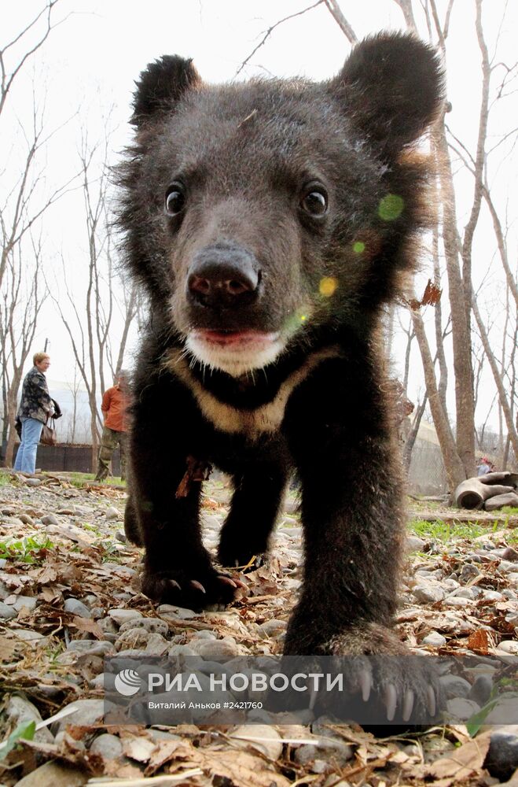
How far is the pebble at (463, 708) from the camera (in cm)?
189.6
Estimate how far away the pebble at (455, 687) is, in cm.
204.1
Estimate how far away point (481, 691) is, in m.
2.00
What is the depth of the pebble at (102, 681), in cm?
184.5
